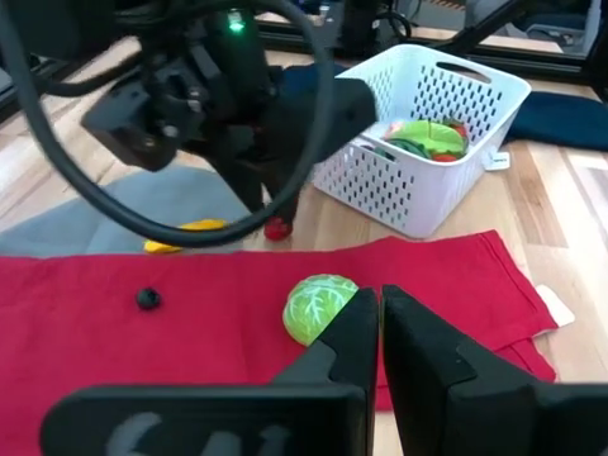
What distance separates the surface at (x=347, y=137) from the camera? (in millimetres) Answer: About 211 millimetres.
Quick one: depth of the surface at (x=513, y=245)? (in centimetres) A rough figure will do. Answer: About 34 centimetres.
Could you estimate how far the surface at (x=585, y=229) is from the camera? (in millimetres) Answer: About 356 millimetres.
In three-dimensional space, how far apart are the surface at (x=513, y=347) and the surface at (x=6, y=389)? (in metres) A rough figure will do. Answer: About 0.30 metres.
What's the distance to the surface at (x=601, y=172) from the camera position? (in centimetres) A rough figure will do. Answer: About 42 centimetres.
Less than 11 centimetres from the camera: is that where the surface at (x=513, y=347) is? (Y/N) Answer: N.
